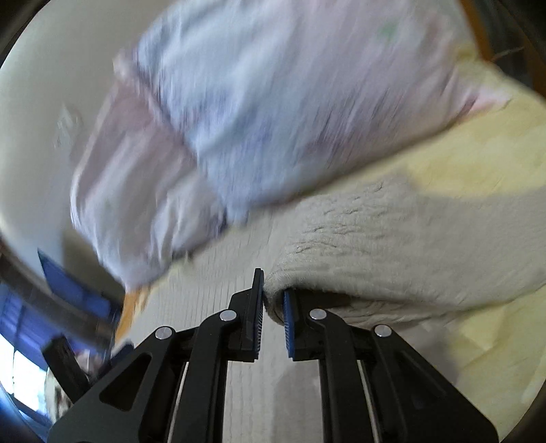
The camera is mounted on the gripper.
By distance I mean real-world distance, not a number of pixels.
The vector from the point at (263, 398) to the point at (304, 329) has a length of fifteen centimetres.
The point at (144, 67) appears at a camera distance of twenty-three centimetres.
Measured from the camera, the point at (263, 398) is fifteen centimetres away.
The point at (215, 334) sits six centimetres from the camera.
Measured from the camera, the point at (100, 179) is thirty centimetres away.
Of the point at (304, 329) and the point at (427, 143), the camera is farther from the point at (427, 143).
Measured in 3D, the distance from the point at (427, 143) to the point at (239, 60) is twenty-three centimetres.
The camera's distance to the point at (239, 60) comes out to eighteen centimetres.
